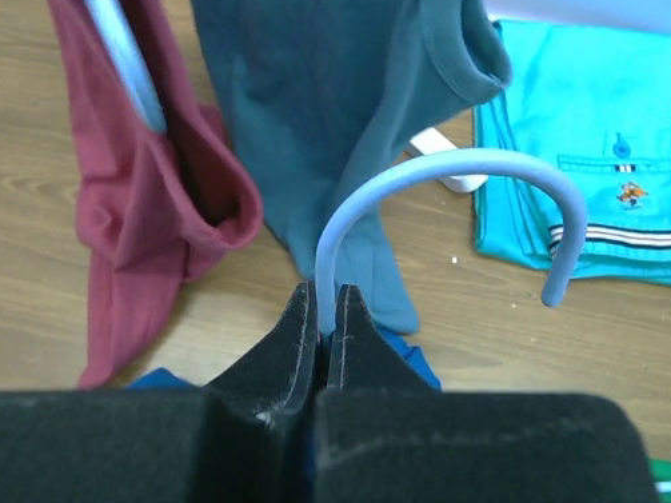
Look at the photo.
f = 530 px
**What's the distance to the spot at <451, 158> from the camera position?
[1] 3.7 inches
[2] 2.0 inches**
[1] 3.7 inches

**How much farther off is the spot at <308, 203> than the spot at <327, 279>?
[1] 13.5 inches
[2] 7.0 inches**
[1] 13.5 inches

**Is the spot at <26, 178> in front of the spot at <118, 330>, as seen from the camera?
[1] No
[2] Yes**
[1] No

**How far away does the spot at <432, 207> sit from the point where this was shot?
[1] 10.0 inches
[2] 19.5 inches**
[2] 19.5 inches

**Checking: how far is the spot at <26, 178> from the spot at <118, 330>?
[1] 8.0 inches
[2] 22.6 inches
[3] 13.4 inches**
[1] 8.0 inches

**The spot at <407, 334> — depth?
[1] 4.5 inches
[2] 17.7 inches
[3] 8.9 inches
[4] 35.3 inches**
[2] 17.7 inches

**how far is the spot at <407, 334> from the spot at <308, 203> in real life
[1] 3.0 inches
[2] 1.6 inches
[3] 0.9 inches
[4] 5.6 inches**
[4] 5.6 inches

